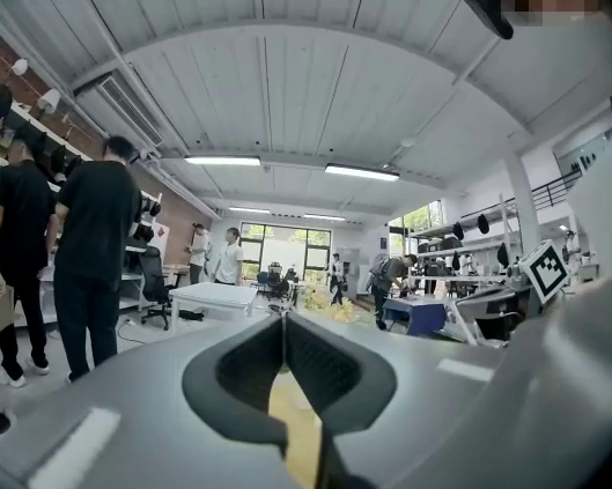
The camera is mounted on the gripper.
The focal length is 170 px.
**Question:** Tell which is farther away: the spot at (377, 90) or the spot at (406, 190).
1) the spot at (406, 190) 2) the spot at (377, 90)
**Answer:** 1) the spot at (406, 190)

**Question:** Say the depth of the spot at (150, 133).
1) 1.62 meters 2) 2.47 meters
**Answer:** 1) 1.62 meters

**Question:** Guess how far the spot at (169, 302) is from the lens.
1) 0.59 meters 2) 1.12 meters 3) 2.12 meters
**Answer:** 3) 2.12 meters

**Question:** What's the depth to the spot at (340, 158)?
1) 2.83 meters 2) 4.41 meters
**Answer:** 1) 2.83 meters

